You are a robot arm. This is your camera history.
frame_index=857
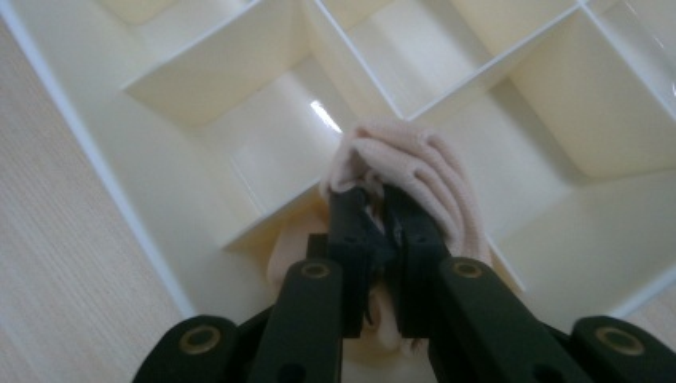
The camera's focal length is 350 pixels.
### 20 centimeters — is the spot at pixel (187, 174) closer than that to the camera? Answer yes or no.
yes

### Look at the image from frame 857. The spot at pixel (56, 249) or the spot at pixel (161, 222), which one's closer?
the spot at pixel (161, 222)

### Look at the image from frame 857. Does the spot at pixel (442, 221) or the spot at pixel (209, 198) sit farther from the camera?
the spot at pixel (209, 198)

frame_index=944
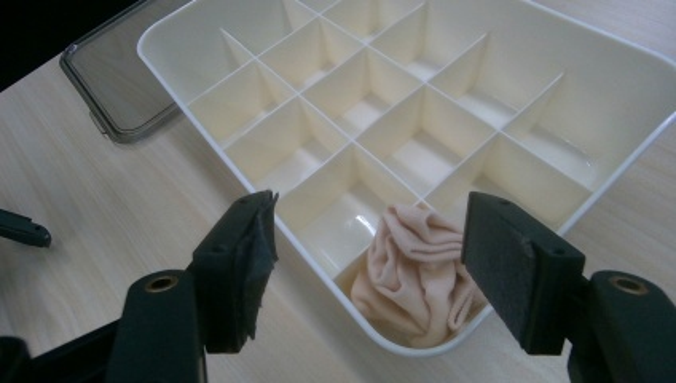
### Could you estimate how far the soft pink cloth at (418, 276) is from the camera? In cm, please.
roughly 16.5 centimeters

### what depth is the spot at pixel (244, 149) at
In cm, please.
roughly 24.2 centimeters

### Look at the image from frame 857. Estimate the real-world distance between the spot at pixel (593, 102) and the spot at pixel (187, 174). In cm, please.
roughly 14.3 centimeters

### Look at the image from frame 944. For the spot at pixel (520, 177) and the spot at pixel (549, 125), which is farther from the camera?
the spot at pixel (549, 125)

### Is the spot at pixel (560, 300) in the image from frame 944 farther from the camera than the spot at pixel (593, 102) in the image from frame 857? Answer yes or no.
no

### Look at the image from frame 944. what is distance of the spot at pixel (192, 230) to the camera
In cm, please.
roughly 26.2 centimeters

